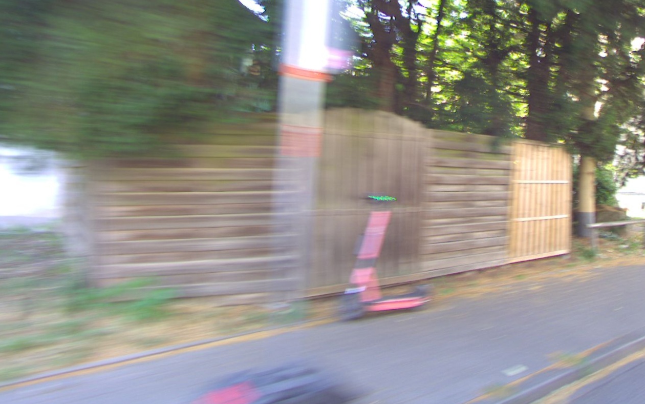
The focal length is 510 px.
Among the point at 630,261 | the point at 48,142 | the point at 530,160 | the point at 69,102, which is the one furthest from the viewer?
the point at 630,261

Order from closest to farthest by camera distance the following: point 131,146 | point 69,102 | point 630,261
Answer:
1. point 69,102
2. point 131,146
3. point 630,261

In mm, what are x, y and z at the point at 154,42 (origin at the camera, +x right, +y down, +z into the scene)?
(-1237, -1136, 3871)

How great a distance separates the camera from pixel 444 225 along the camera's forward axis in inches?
250

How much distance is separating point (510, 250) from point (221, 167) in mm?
4451

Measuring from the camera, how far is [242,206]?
504cm

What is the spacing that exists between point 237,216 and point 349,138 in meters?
1.43

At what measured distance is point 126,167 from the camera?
15.7 feet

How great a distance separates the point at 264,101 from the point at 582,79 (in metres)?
6.50

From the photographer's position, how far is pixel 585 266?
7.88 metres

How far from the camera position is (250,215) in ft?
16.5

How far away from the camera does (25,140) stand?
11.9 feet

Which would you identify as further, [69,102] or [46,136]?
[69,102]

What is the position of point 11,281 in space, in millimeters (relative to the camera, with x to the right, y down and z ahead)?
(-3245, 794, 5701)

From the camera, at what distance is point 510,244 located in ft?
23.7

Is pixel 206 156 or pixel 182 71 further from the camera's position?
pixel 206 156

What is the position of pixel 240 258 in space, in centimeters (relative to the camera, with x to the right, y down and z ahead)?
(-78, 52, 501)

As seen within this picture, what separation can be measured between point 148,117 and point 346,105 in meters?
2.14

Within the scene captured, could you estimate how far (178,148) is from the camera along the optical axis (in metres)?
4.86

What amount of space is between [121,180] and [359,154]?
2348 mm

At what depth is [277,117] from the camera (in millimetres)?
5071

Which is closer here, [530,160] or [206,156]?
[206,156]

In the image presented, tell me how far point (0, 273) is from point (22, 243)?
2.24m
